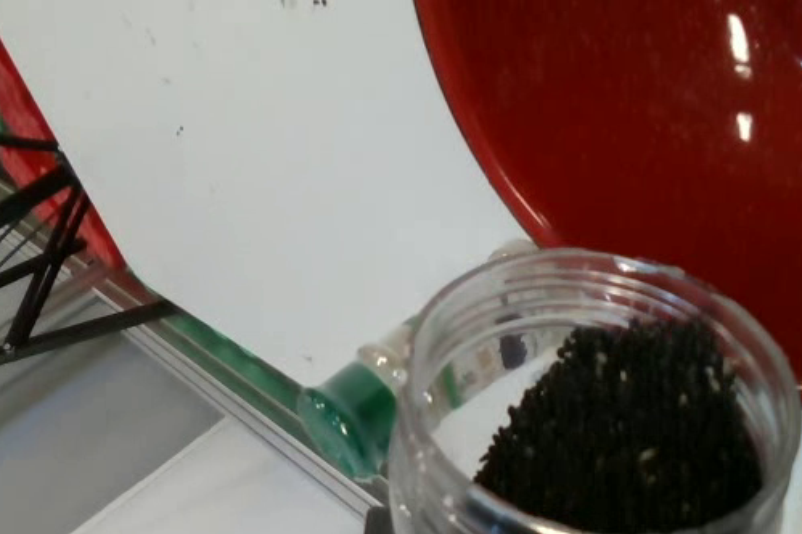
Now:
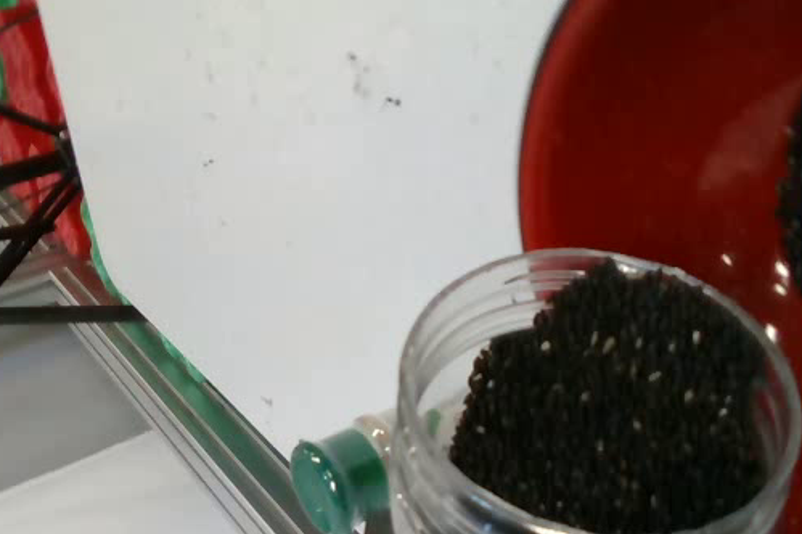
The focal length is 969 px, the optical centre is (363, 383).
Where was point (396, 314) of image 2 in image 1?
[394, 233]
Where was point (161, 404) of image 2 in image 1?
[225, 388]
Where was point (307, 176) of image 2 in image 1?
[269, 113]
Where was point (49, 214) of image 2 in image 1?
[68, 230]
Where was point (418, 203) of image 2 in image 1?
[377, 106]
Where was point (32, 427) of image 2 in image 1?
[113, 441]
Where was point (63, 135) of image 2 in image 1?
[59, 148]
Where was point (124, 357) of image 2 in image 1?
[180, 352]
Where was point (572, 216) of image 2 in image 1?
[499, 57]
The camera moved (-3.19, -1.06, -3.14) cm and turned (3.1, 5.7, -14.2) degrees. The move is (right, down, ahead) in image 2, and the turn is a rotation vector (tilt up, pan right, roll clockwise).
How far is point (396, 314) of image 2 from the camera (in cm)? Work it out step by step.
In image 1: (394, 233)
Lens distortion: small
Corrected for the turn = (394, 233) rotated by (-3.1, -5.7, 14.2) degrees = (328, 286)
Parallax in x = 328 - 396 = -68 px
Pixels from centre = 328 - 363 = -35 px
Depth = (focal length · move right - pixels from centre · move ahead) / parallax = (969 · (-3.19) - (-35) · (-3.14)) / (-68) = (-3091.11 - 109.9) / (-68) = -3201.01 / (-68) = 47.1 cm
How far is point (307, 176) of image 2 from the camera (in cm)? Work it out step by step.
In image 1: (269, 113)
Lens distortion: small
Corrected for the turn = (269, 113) rotated by (-3.1, -5.7, 14.2) degrees = (236, 139)
Parallax in x = 236 - 307 = -71 px
Pixels from centre = 236 - 363 = -127 px
Depth = (focal length · move right - pixels from centre · move ahead) / parallax = (969 · (-3.19) - (-127) · (-3.14)) / (-71) = (-3091.11 - 398.78) / (-71) = -3489.89 / (-71) = 49.2 cm
